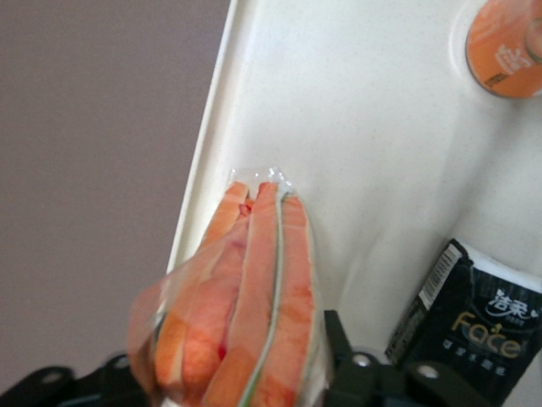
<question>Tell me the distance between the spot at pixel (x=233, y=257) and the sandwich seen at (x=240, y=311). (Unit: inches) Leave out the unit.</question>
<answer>0.9</answer>
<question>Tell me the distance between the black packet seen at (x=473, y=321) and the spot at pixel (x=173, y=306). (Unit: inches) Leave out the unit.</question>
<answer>5.1</answer>
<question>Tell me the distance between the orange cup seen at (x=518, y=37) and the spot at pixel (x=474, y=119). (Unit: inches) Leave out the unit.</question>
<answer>1.9</answer>
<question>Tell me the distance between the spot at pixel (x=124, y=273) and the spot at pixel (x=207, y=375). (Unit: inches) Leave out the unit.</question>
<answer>5.2</answer>
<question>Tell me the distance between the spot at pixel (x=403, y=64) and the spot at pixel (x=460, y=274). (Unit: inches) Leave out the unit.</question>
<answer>4.0</answer>
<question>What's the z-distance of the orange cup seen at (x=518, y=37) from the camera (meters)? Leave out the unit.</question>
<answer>0.125</answer>
